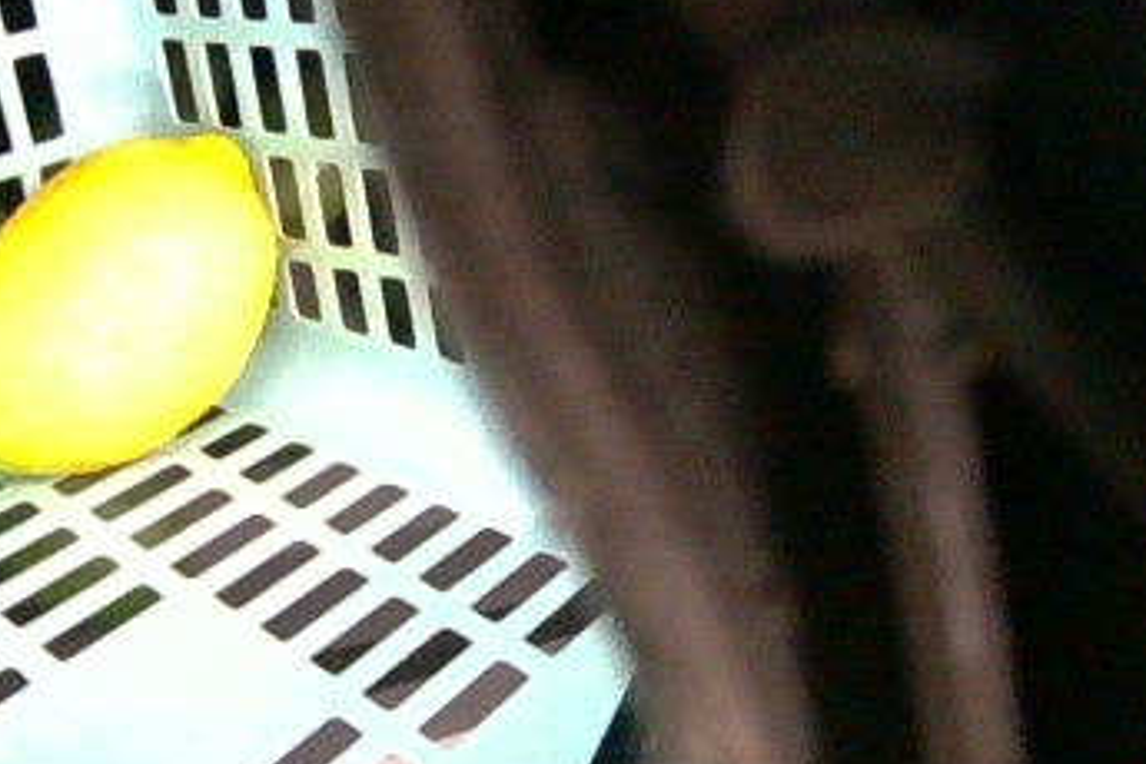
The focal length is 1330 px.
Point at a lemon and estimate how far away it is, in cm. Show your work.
Pixel: (111, 303)
Opposite edges: (104, 146), (124, 464)
Size in the image = sqrt((124 - 104)^2 + (464 - 146)^2) = 319 px
True size ≈ 7.6 cm
Depth = focal length * true size / size in the image = 1330 * 7.6 / 319 = 31.7 cm
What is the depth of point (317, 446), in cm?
32.4
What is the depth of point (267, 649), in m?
0.27
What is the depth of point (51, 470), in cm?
31.5
